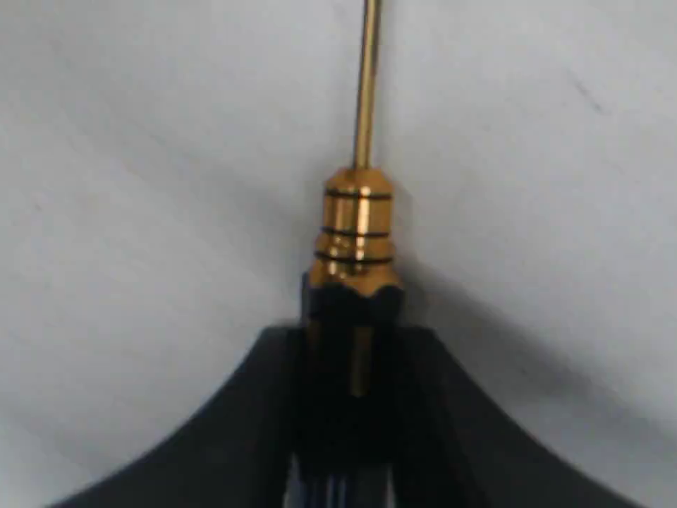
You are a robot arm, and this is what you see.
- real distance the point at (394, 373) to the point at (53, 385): 70 mm
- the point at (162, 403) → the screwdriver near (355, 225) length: 54 mm
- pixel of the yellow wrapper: yellow wrapper not found
